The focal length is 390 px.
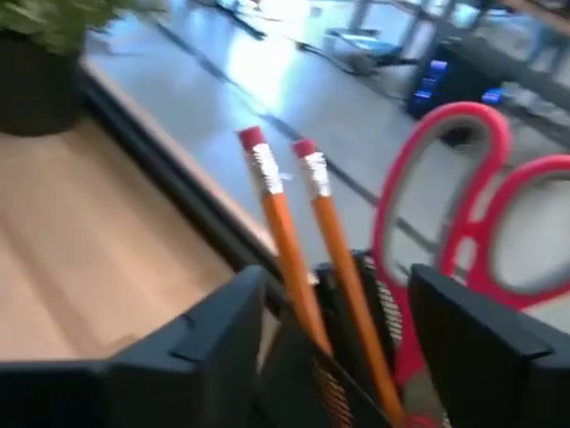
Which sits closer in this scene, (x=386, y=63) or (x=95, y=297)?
(x=95, y=297)

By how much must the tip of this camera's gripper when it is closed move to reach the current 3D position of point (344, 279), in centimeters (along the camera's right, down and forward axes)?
(0.5, 0.5, 2.8)

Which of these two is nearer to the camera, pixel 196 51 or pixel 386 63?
pixel 196 51

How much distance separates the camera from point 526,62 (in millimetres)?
2287

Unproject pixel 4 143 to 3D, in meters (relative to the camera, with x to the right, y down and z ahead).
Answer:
(-0.197, -0.050, 0.278)

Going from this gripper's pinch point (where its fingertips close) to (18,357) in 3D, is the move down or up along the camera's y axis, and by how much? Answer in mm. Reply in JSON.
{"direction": "down", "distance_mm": 48}

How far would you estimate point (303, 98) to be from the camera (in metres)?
2.351

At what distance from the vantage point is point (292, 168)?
1.796m

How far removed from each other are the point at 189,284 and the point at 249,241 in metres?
0.047

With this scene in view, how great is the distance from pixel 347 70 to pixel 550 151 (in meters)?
1.496

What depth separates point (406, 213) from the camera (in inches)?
69.73

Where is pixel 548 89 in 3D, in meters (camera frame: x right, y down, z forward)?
(1.494, -0.705, 2.089)

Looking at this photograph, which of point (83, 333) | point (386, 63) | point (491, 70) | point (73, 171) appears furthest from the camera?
point (386, 63)

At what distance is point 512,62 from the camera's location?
6.838ft

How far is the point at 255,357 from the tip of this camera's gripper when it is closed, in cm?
3.2

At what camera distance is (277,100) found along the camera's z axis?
223.5cm

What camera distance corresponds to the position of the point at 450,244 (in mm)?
129

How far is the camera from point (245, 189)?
1.616 metres

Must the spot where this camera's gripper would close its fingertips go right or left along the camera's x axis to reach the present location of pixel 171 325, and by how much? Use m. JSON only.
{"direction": "left", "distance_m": 0.037}

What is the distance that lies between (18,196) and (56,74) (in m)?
0.085

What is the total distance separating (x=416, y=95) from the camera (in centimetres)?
243.8

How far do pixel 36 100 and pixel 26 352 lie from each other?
0.566 feet

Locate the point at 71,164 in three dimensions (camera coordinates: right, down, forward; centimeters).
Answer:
(-15.2, -3.5, 28.1)

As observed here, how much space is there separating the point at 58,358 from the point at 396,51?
3053 millimetres

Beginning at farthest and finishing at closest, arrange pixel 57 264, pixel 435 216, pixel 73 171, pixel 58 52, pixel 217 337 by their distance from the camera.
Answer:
1. pixel 435 216
2. pixel 73 171
3. pixel 58 52
4. pixel 57 264
5. pixel 217 337

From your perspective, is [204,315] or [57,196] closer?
[204,315]

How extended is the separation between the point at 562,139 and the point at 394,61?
49.27 inches
